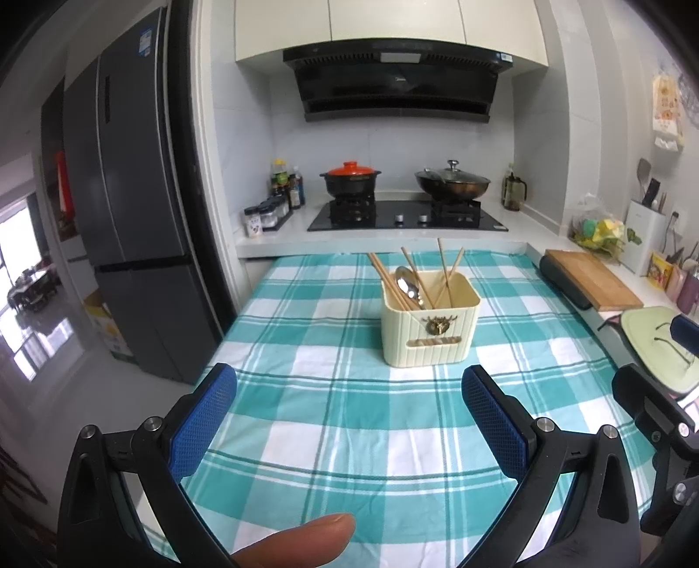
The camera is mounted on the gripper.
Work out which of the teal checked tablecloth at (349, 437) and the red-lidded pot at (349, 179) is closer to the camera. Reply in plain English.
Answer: Of the teal checked tablecloth at (349, 437) and the red-lidded pot at (349, 179), the shallower in depth is the teal checked tablecloth.
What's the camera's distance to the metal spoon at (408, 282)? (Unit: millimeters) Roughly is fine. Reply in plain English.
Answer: The distance from the camera to the metal spoon at (408, 282) is 498 mm.
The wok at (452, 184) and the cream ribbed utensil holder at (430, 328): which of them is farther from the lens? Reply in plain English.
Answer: Comparing the wok at (452, 184) with the cream ribbed utensil holder at (430, 328), the object at greater depth is the wok.
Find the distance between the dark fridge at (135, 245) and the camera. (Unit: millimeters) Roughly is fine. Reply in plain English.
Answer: In camera coordinates, the dark fridge at (135, 245) has a depth of 884 mm.
